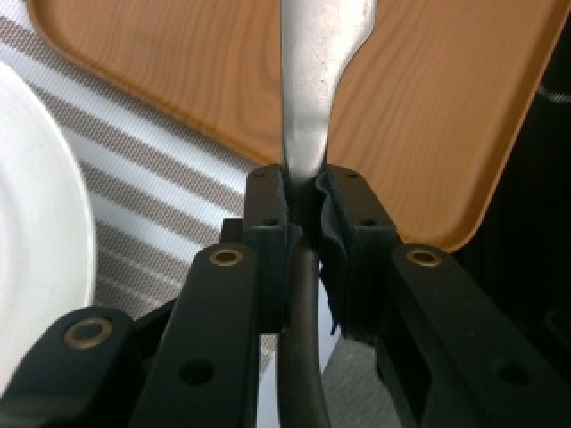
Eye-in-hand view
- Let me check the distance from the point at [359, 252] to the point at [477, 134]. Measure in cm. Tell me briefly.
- Straight line: 20.5 cm.
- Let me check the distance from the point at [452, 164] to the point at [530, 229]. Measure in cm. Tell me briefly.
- Straight line: 10.1 cm.
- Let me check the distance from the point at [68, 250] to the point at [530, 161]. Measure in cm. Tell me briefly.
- Straight line: 31.3 cm.
